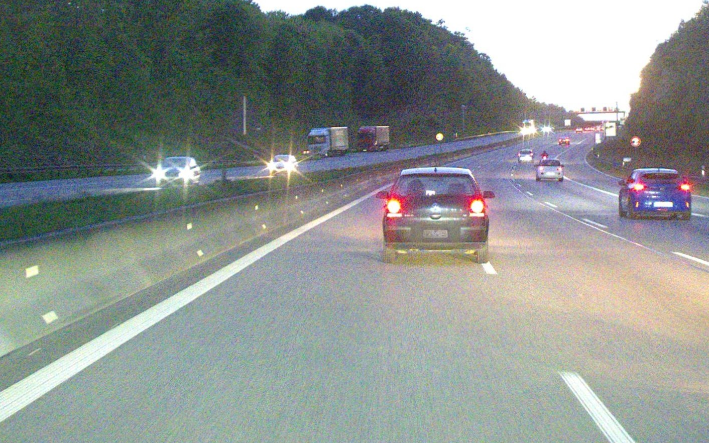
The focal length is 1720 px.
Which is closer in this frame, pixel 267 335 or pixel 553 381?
pixel 553 381

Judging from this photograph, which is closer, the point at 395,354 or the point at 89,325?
the point at 395,354

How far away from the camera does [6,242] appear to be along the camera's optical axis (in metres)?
14.5

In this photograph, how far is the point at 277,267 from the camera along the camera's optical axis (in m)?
23.9

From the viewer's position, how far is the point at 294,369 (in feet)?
41.2

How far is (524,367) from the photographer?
12801 mm

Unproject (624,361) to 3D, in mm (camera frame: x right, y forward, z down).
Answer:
(2080, 13242, 1074)

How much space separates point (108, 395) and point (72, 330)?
12.9ft

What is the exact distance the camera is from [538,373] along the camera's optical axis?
12.4m

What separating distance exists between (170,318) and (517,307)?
381 cm

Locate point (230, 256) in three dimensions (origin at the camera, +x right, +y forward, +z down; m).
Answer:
(-1.90, 26.33, 0.53)

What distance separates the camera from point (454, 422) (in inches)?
401

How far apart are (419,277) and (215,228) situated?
5.29 meters

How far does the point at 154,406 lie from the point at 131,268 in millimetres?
8596

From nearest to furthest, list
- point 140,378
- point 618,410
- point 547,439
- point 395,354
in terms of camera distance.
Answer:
point 547,439 < point 618,410 < point 140,378 < point 395,354

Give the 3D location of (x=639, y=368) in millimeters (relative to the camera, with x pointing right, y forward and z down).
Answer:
(2144, 12920, 1098)

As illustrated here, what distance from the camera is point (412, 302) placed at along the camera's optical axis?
1846 cm

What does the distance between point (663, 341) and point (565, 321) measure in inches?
77.2

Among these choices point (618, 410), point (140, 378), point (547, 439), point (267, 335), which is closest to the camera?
point (547, 439)

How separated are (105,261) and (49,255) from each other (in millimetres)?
2515

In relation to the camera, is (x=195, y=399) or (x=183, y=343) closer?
(x=195, y=399)

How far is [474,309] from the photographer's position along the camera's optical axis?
17.8 m

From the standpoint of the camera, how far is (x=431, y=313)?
685 inches
